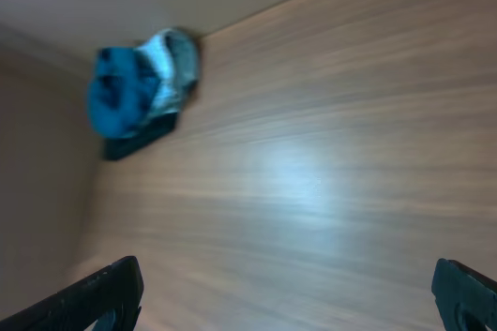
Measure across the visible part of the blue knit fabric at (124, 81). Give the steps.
Actual size ≈ 21.4 cm
Edges: (110, 138), (133, 49)
Size in pixels = √((133 - 110)² + (138 - 49)²) = 92 px
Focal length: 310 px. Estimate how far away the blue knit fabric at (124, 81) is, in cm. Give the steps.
Distance = focal length × actual size / size in pixels = 310 × 21.4 / 92 = 72.1 cm
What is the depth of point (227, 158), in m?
0.569
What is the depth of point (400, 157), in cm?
38.1
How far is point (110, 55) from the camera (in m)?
0.719
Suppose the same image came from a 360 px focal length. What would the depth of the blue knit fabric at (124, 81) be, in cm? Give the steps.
Distance = focal length × actual size / size in pixels = 360 × 21.4 / 92 = 83.7 cm
